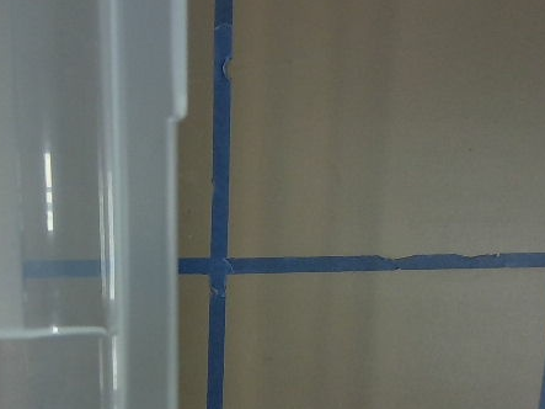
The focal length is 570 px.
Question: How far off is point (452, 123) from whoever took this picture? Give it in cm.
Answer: Estimated at 35.7 centimeters.

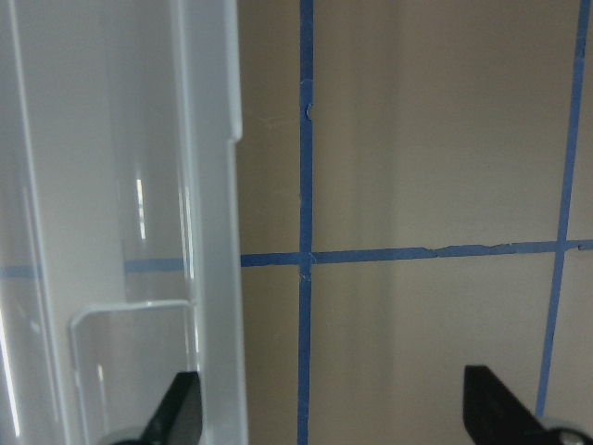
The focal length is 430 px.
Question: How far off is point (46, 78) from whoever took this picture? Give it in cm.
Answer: Estimated at 28.6 centimeters.

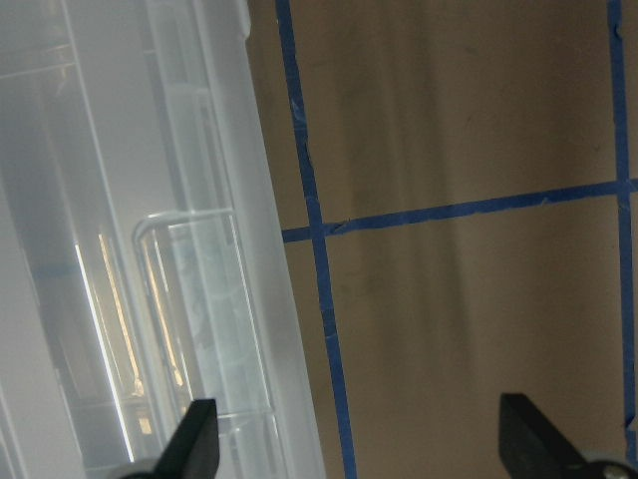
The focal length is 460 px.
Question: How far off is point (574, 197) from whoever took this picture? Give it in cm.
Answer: Estimated at 35.6 centimeters.

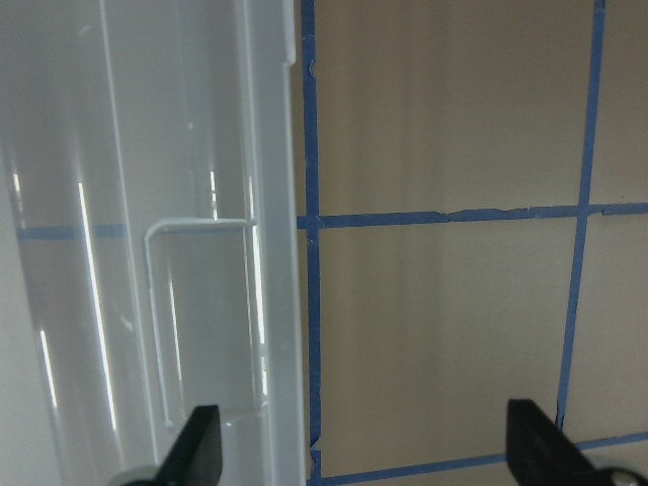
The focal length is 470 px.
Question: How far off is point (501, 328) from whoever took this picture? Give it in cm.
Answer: Estimated at 42.3 centimeters.

